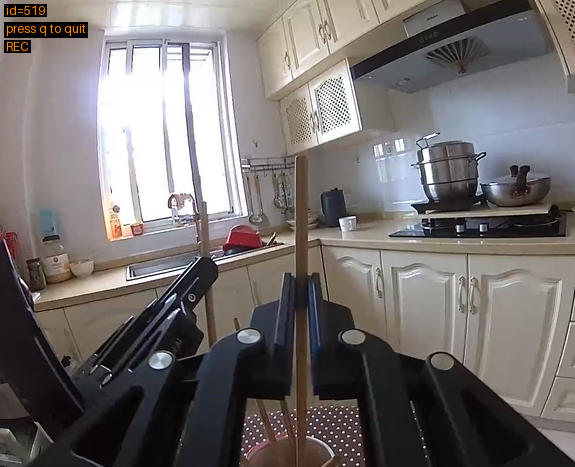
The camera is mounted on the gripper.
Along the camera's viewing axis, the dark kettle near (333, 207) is 181.6 cm out.
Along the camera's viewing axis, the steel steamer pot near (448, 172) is 104.3 cm out.
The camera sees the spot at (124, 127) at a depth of 152.5 cm.
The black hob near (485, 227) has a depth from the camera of 85.5 cm.
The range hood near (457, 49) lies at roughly 85.2 cm from the camera.
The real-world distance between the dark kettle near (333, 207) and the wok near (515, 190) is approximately 117.2 cm.
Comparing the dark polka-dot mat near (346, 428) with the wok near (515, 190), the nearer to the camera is the dark polka-dot mat.
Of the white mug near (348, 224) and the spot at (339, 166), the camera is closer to the white mug near (348, 224).
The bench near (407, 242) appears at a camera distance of 105.3 cm.
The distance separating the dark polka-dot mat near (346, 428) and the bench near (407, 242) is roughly 85.8 cm.
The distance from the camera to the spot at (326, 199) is 183.2 cm.
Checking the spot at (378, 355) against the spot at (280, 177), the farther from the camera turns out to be the spot at (280, 177).
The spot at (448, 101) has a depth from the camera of 124.2 cm.
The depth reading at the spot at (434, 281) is 97.6 cm.
